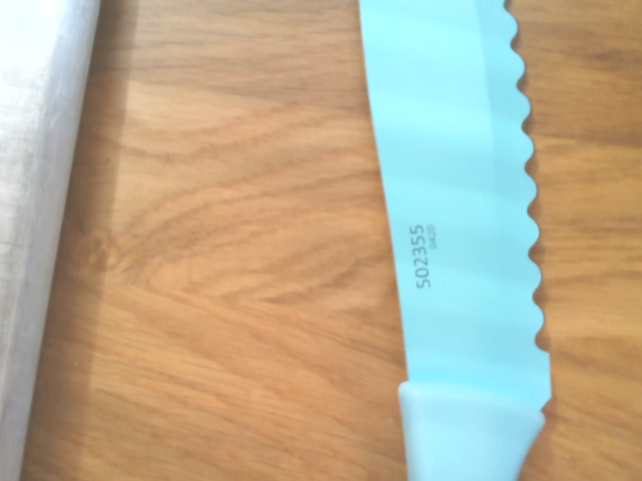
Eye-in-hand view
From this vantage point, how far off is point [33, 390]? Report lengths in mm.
142 mm.
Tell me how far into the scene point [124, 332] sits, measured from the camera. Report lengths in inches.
5.6 in.
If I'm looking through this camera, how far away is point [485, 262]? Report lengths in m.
0.138 m.
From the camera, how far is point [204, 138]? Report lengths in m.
0.146 m.
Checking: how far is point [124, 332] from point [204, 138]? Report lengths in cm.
4.9 cm.
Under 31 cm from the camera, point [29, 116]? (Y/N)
Y.
